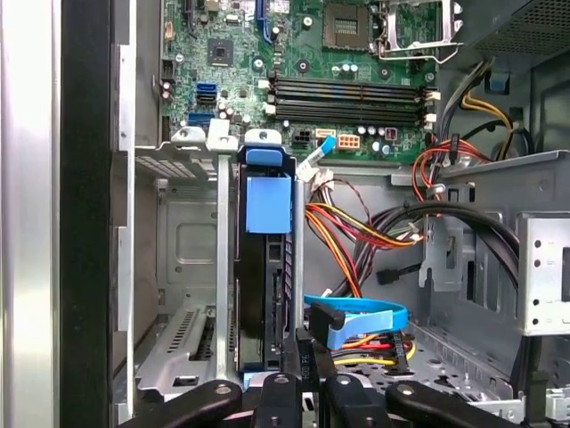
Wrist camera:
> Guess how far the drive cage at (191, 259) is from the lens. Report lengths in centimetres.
~31.2 cm
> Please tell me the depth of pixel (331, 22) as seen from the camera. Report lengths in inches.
~12.2 in
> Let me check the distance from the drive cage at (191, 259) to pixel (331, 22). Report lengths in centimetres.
~24.3 cm
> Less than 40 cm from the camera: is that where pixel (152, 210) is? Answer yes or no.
yes
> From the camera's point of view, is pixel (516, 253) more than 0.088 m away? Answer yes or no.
yes
